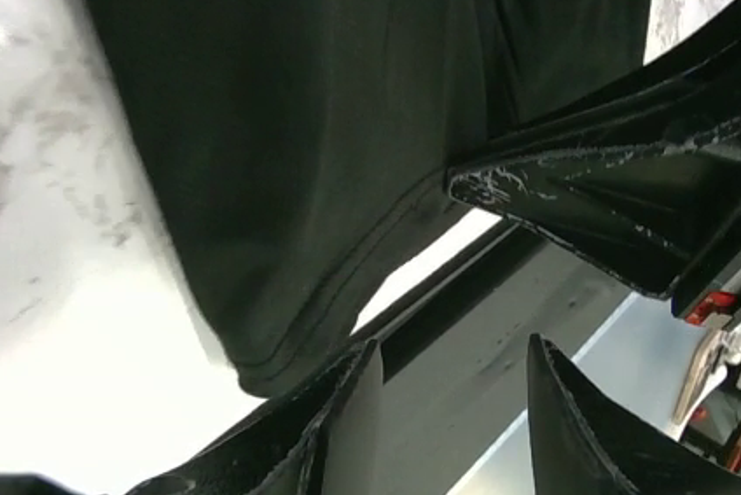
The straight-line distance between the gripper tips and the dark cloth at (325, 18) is 3.1 in.
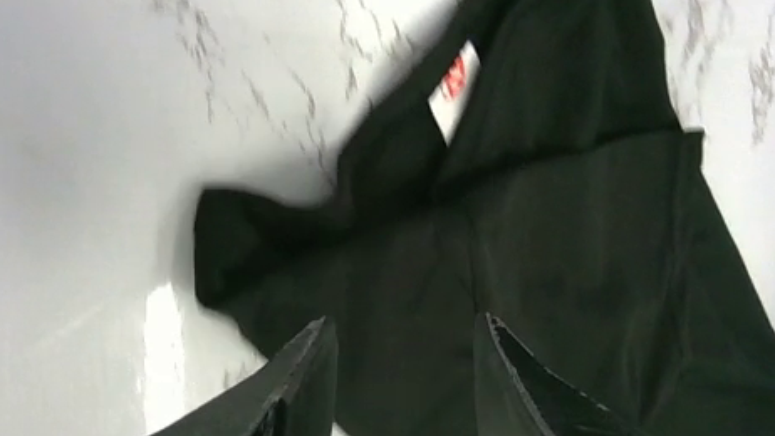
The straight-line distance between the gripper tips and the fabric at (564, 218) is 5.4 in.
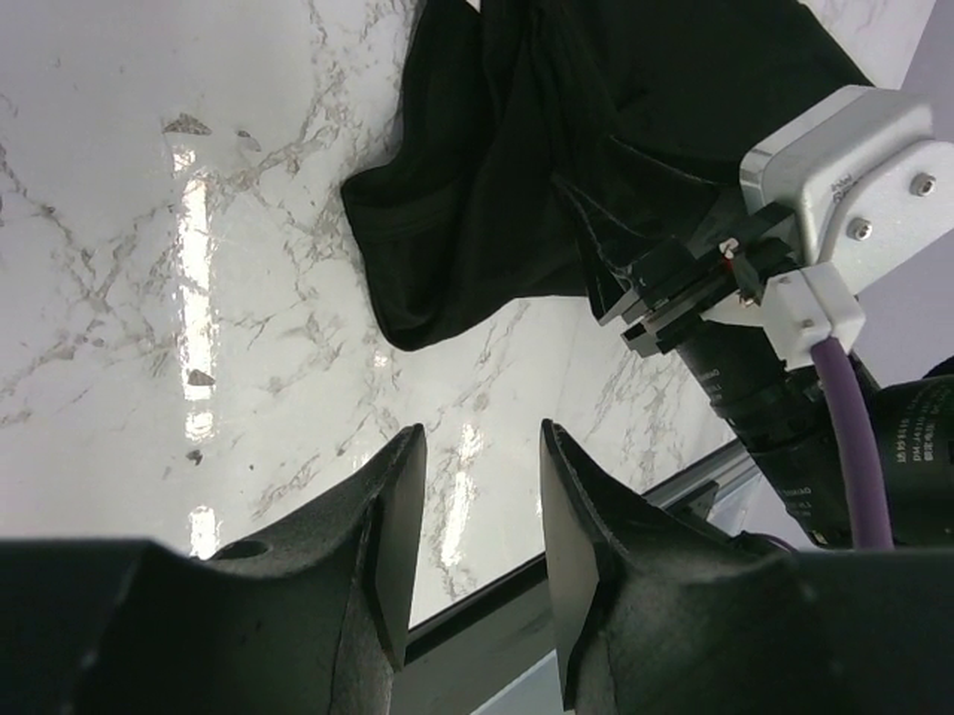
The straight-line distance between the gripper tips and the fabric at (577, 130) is 8.2 in.
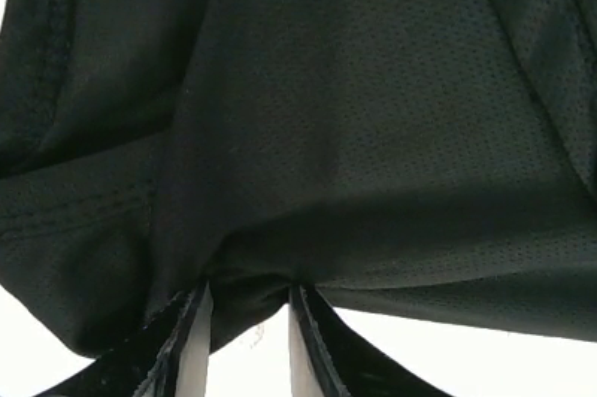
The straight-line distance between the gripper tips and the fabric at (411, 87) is 2.5 in.
